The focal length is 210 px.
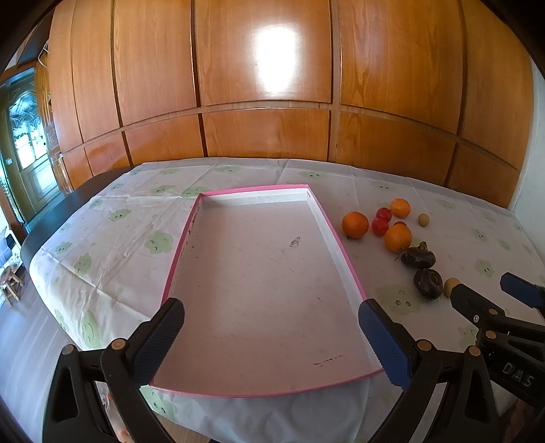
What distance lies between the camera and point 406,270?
23.5 cm

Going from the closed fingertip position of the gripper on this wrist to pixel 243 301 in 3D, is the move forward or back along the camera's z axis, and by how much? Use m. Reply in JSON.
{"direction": "forward", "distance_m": 0.077}

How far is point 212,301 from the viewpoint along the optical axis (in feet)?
0.679

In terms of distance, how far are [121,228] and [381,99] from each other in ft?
2.150

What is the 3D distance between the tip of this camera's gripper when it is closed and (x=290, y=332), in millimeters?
74

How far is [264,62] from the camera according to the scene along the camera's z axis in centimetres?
39.2

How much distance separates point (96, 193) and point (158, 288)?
1.825 feet

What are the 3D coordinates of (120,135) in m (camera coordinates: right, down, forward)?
(-0.597, -0.406, 0.598)

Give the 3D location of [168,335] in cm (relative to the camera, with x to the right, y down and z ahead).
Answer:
(-4.9, 4.6, 8.3)

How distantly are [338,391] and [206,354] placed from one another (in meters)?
0.120

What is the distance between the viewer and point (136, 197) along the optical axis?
0.418 metres

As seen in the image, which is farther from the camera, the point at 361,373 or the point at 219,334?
the point at 219,334

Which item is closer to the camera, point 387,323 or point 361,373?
point 387,323

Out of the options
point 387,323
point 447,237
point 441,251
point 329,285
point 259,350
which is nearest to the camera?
point 387,323

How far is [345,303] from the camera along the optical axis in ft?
0.658

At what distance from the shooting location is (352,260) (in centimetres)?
25.2

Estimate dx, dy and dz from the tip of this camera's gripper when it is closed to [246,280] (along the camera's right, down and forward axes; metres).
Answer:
(-0.027, 0.013, 0.097)

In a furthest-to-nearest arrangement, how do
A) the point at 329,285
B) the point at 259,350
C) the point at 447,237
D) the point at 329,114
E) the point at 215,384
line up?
the point at 329,114 → the point at 447,237 → the point at 329,285 → the point at 259,350 → the point at 215,384

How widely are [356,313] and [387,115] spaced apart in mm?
499

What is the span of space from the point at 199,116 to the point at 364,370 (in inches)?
26.78

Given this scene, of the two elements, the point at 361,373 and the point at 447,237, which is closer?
the point at 361,373

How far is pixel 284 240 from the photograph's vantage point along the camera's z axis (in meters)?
0.279

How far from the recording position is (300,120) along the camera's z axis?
48.3 centimetres

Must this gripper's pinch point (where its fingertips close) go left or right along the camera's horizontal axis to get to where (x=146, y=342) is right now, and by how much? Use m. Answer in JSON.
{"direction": "left", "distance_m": 0.050}

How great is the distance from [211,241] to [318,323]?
0.177m

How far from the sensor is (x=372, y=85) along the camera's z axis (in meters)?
0.368

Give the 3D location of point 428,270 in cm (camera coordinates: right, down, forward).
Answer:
(19.7, 4.0, 20.5)
